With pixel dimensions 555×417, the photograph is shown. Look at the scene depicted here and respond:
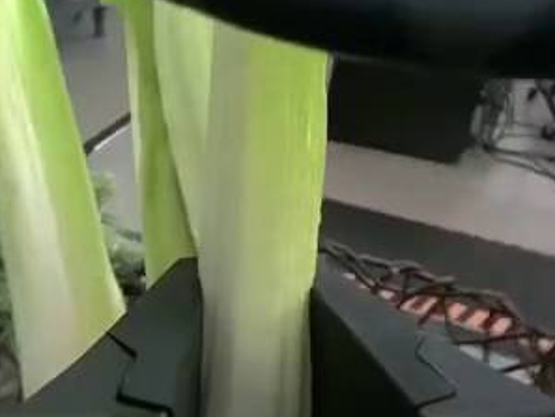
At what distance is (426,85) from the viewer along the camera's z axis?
252.2 cm

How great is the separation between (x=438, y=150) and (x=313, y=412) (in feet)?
8.66

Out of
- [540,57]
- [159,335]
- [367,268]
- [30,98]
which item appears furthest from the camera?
[367,268]

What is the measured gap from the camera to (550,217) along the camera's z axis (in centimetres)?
239.4

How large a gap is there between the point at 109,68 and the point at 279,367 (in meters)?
3.24

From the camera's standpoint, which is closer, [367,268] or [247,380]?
[247,380]

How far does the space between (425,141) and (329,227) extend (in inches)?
29.78

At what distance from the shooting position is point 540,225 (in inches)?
92.37

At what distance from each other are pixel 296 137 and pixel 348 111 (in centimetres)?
261.1

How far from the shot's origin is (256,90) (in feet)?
0.29

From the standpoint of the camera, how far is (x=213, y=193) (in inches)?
3.60

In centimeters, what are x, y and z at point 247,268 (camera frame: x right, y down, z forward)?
(-0.5, 0.8, 8.8)

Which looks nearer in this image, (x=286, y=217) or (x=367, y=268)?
(x=286, y=217)

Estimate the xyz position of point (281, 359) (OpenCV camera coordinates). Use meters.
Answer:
(0.000, 0.021, 0.088)

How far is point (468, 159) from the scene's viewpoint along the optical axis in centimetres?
272.5

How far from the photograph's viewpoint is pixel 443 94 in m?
2.52

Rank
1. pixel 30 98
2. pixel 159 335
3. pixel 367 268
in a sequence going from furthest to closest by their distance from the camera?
pixel 367 268 → pixel 30 98 → pixel 159 335

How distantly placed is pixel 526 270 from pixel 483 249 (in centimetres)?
14.5

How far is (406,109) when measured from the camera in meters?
2.59

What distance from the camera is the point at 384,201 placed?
7.691ft

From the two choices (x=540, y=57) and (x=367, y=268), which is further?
(x=367, y=268)

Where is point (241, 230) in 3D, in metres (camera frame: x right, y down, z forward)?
(-0.005, 0.003, 0.088)

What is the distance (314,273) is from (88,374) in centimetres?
4.3
